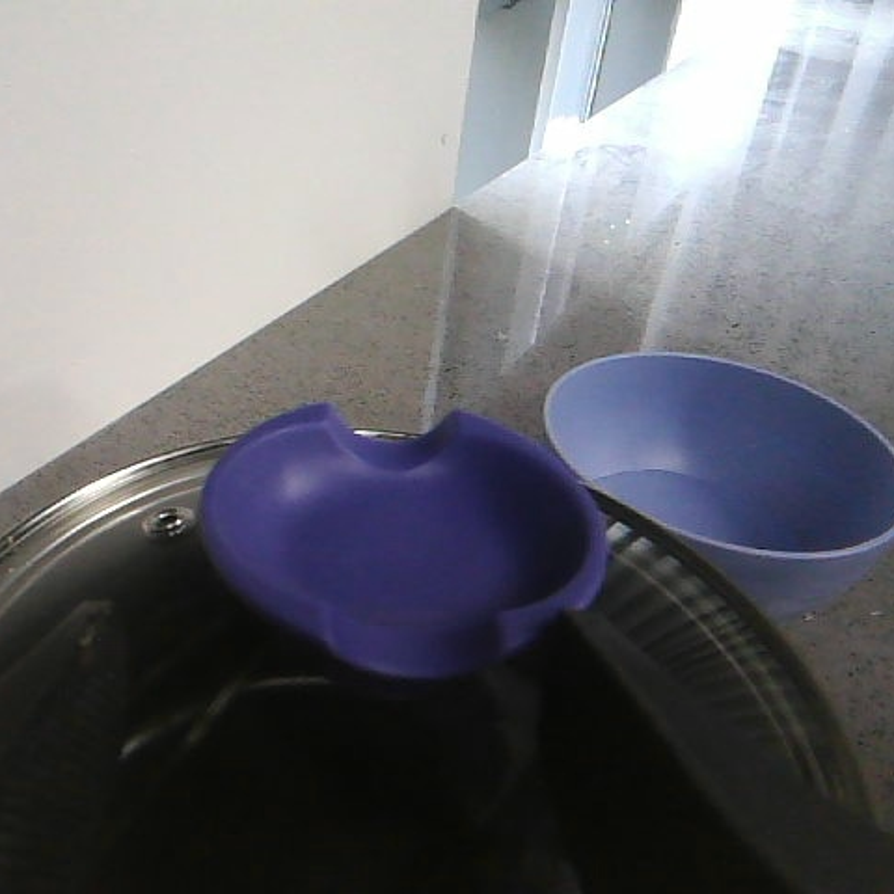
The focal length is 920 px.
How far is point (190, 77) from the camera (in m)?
0.446
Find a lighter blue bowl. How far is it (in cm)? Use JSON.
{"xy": [751, 464], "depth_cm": 45.1}
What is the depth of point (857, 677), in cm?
37.2
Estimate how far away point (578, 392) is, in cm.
43.2
